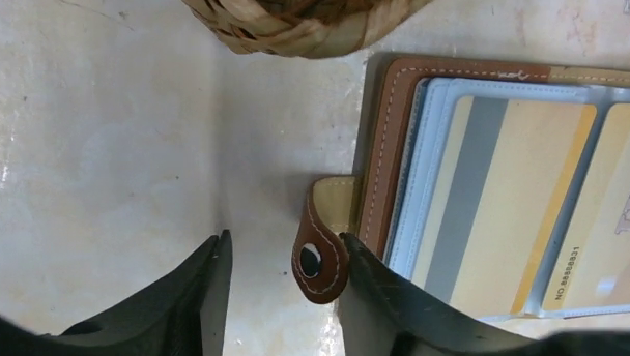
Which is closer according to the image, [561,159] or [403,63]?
[403,63]

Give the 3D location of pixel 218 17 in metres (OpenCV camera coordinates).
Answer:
(-0.018, -0.030, 0.083)

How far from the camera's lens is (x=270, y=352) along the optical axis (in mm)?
175

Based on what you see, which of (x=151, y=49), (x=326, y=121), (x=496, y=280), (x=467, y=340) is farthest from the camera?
(x=496, y=280)

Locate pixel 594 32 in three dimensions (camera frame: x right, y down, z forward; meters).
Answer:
(0.093, -0.049, 0.157)

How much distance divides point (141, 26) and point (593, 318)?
0.221m

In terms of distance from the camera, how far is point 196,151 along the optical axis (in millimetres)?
137

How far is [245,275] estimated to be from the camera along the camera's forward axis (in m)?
0.158

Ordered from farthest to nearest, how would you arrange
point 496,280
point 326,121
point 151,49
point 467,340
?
point 496,280, point 326,121, point 151,49, point 467,340

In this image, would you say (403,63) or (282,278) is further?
(282,278)

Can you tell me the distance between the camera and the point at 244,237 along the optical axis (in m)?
0.152

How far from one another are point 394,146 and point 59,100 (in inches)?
3.96

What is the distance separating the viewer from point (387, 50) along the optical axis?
140 millimetres

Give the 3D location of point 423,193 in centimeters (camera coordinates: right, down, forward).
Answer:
(3.5, 0.5, 15.1)

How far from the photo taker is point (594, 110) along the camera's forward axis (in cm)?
15.8

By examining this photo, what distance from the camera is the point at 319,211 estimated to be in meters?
0.151

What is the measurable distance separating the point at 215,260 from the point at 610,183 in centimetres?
14.7

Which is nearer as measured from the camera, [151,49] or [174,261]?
[151,49]

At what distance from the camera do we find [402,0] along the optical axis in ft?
0.242

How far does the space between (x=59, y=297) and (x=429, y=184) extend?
129mm

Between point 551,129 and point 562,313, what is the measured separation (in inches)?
3.42

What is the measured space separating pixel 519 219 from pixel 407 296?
0.092 metres

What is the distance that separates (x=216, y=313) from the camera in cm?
10.7
